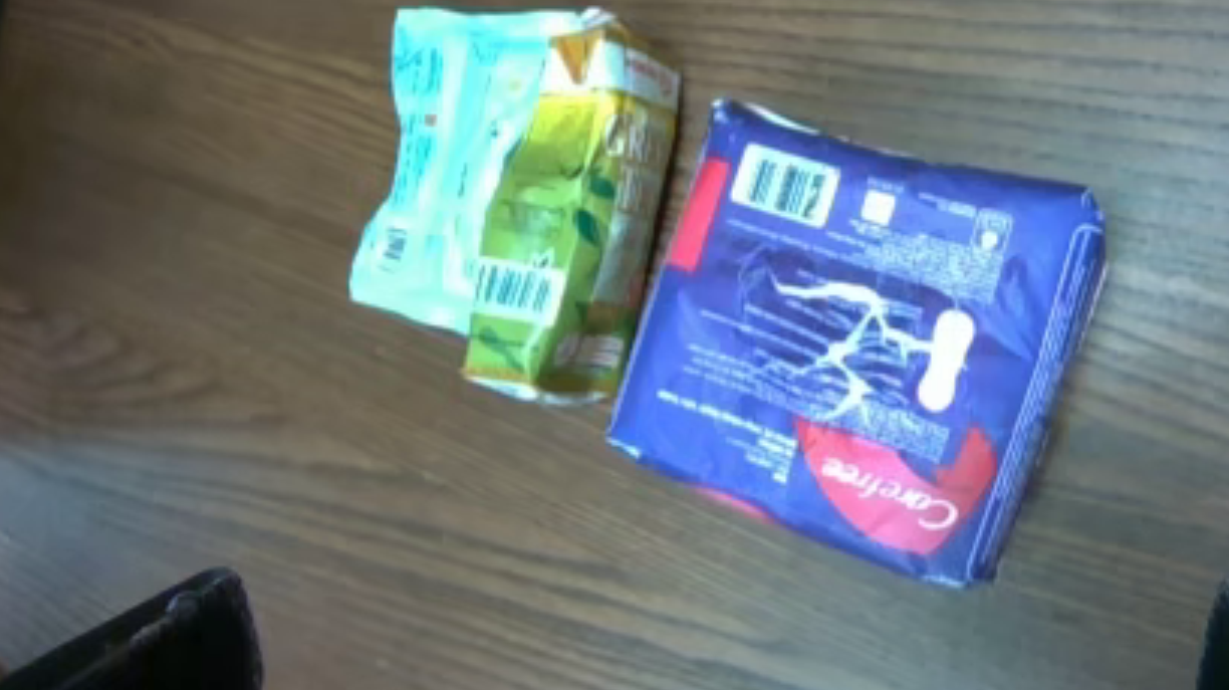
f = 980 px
<question>Check whether the purple packet seen at x=875, y=287 measures more than 0.09 metres from side to side.</question>
<answer>yes</answer>
<question>Given the purple packet seen at x=875, y=287 and the green packet seen at x=507, y=236, return the one closer to the camera.</question>
<answer>The purple packet is closer to the camera.</answer>
